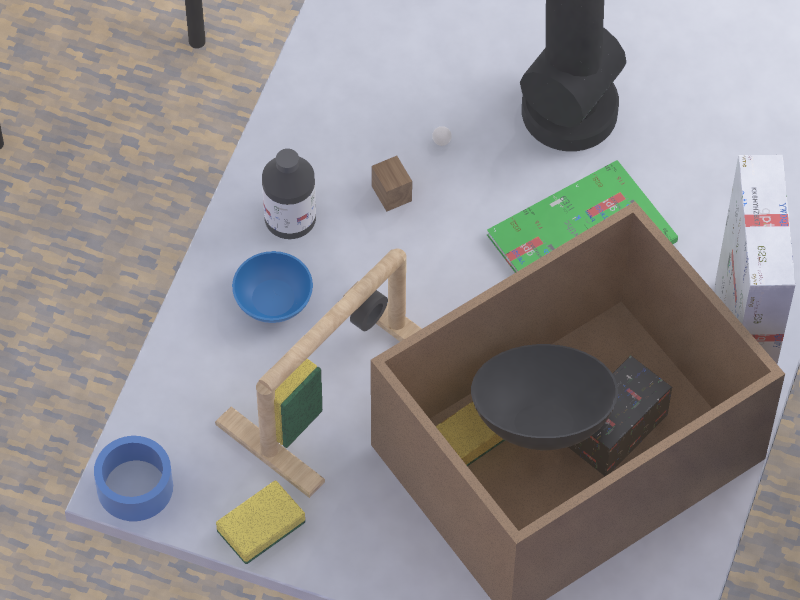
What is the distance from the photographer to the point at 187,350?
152.72 inches

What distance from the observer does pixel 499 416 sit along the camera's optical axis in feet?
12.239

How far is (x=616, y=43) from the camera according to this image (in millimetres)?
3970

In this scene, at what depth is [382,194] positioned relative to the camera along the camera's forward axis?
3972 millimetres

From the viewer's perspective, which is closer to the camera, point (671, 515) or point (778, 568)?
point (671, 515)

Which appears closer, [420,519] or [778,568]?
[420,519]

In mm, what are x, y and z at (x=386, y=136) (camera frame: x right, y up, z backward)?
(-18, 221, -4051)

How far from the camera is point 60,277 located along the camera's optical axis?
4738 millimetres

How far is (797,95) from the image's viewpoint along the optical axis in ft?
13.413

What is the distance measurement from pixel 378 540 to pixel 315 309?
1.130 ft

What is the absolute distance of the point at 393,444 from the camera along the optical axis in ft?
12.208

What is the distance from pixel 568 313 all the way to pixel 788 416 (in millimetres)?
878

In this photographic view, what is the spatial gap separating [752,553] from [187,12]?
4.197 ft

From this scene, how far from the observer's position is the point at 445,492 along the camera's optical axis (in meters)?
3.634

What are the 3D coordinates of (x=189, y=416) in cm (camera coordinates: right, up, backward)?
(-26.9, -14.9, -383.0)

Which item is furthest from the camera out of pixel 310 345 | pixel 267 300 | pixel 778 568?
pixel 778 568

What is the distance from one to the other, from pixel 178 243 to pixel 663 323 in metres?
1.172
